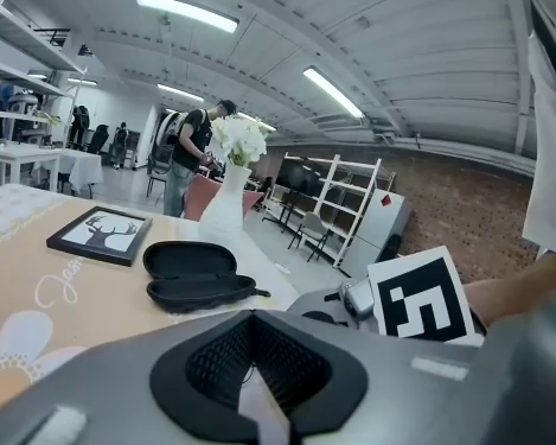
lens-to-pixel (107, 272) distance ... 19 cm
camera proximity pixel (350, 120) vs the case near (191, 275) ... the case near (191, 275)
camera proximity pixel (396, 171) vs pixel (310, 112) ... pixel (396, 171)
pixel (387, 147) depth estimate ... 346 cm
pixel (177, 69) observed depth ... 299 cm
